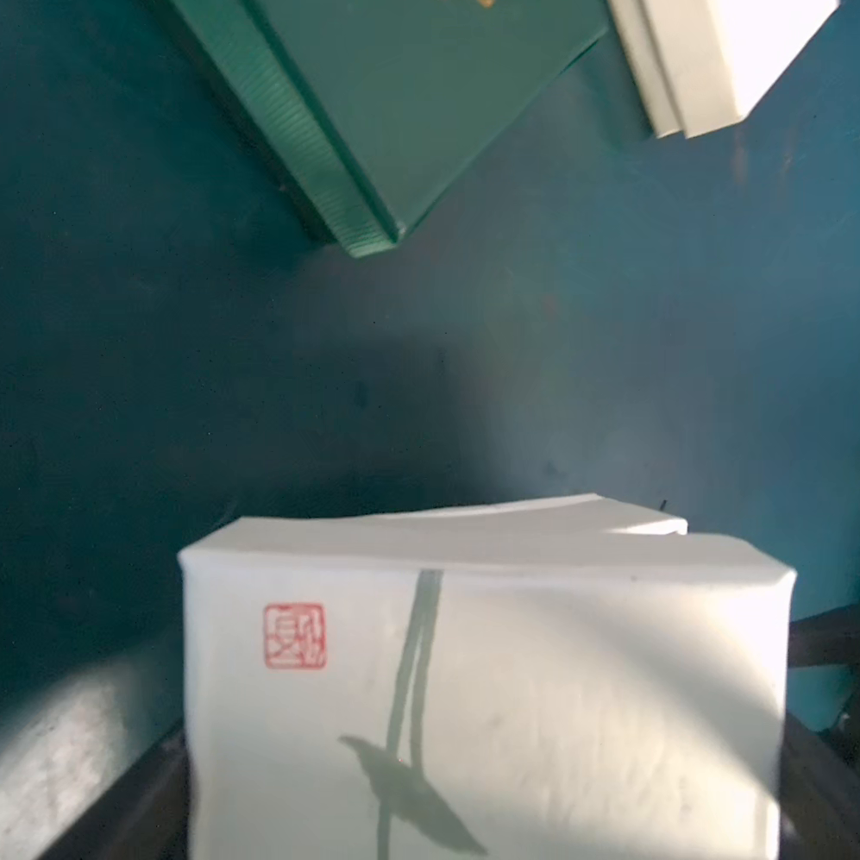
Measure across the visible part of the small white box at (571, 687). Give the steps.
True span ≈ 7.7 cm
Edge pixels: (186, 687), (783, 687)
Apparent span = 783 − 186 = 597 px
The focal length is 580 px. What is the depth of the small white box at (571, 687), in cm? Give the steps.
Distance = focal length × true span / apparent span = 580 × 7.7 / 597 = 7.5 cm
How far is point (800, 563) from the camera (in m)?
0.317
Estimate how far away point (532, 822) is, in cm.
7.5
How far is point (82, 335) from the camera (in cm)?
10.6
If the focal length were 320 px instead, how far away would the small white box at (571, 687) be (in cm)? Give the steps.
Distance = focal length × true span / apparent span = 320 × 7.7 / 597 = 4.1 cm
